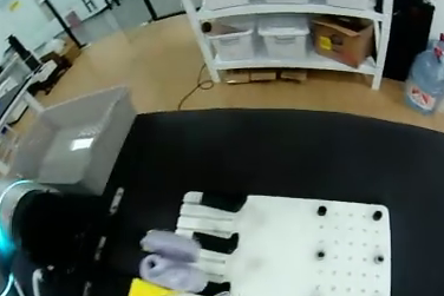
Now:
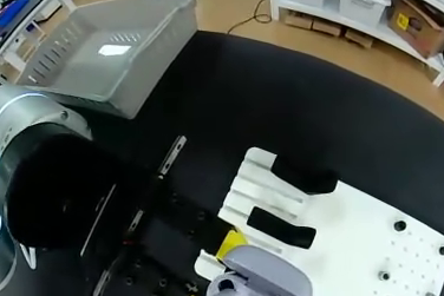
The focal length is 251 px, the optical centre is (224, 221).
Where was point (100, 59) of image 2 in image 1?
[69, 153]
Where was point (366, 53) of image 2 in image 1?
[304, 86]
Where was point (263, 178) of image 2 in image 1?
[200, 212]
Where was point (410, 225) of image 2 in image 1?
[332, 207]
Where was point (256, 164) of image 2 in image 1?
[191, 203]
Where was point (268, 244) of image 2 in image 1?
[214, 259]
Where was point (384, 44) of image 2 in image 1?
[317, 71]
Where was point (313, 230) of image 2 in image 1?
[236, 236]
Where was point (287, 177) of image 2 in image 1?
[217, 205]
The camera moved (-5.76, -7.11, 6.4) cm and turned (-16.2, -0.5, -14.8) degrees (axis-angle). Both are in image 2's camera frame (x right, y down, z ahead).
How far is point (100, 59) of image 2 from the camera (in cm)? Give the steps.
In image 1: (69, 153)
Lens distortion: too large to triangulate
Estimated depth ~ 37.4 cm
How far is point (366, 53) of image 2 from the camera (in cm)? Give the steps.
In image 1: (304, 86)
Lens distortion: too large to triangulate
Estimated depth ~ 107.3 cm
